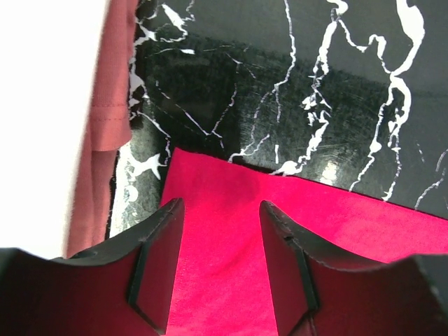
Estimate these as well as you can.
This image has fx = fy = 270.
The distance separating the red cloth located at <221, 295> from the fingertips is 7.4 cm.
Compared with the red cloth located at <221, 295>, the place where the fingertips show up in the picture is higher.
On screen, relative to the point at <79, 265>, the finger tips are higher.
